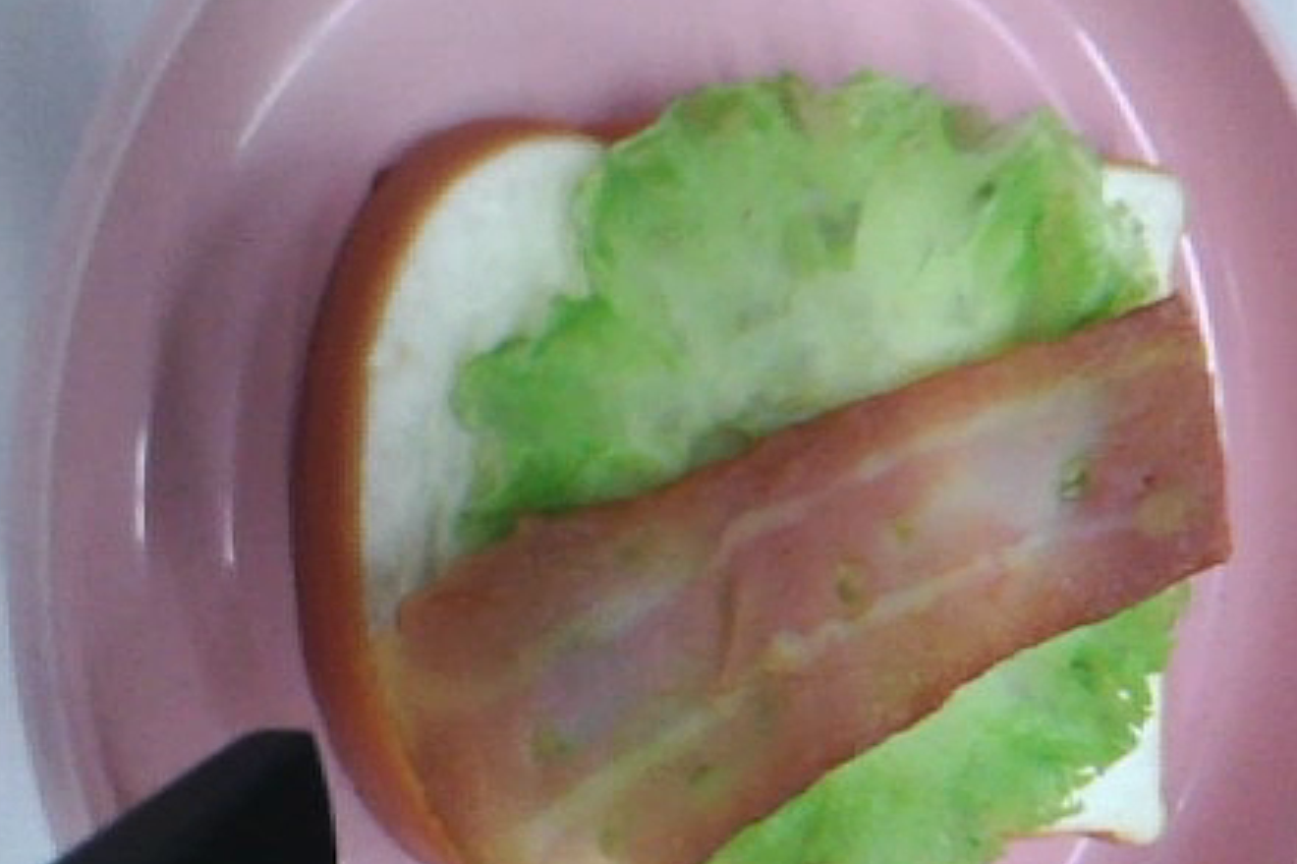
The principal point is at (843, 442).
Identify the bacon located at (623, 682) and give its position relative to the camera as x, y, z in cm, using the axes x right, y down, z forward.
(-2.5, 2.8, 16.8)
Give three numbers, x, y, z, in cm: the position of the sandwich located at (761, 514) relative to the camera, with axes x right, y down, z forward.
(-1.0, 0.9, 18.0)
